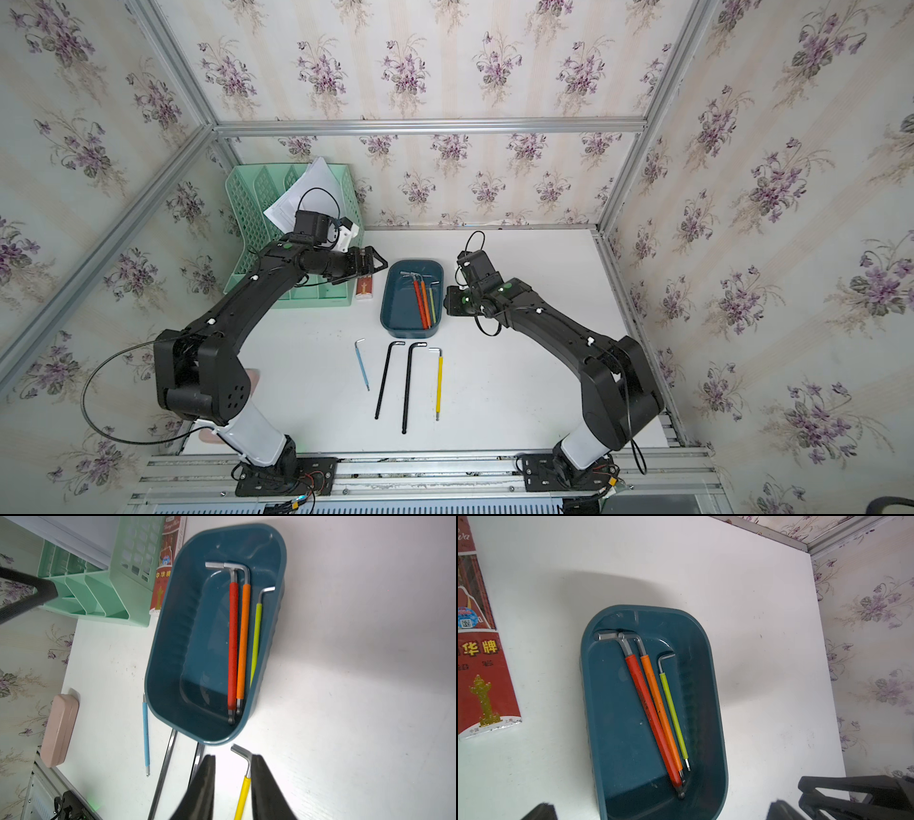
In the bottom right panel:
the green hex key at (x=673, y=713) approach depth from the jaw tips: 211 mm
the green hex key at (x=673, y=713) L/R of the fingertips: Right
